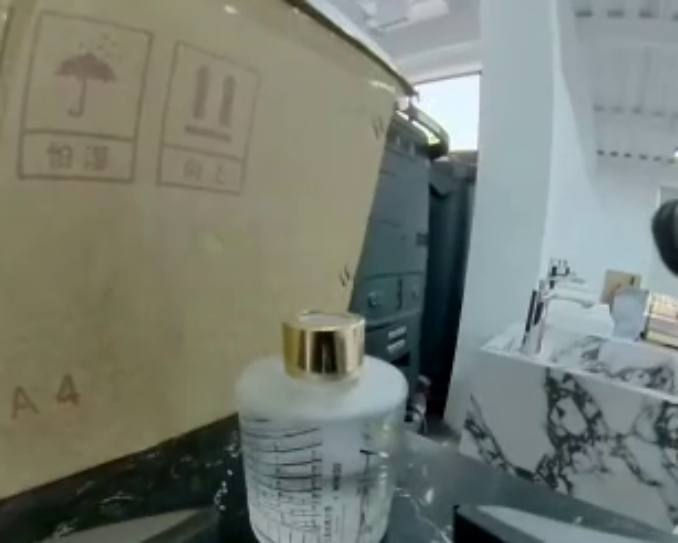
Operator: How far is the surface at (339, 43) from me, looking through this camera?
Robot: 0.21 meters
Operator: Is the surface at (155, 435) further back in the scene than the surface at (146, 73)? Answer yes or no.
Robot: yes
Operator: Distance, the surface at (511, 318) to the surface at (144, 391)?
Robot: 1.12 meters
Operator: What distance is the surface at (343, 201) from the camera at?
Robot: 0.26 meters
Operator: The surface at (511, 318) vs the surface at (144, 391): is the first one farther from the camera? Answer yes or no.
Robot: yes
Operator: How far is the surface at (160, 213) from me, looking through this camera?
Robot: 0.15 meters
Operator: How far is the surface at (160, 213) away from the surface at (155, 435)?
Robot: 0.13 meters
